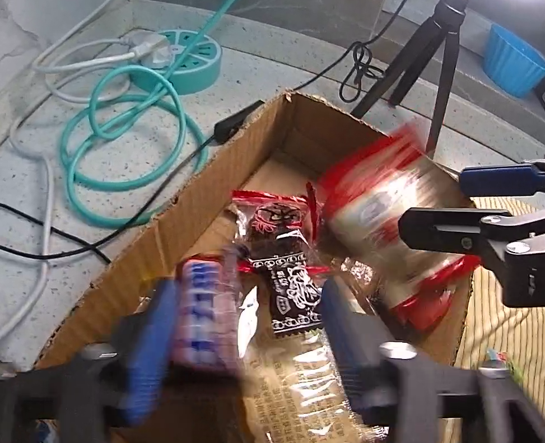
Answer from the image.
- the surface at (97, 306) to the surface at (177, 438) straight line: 8.9 centimetres
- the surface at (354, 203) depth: 21.8 centimetres
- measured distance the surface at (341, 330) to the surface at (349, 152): 19.4 centimetres
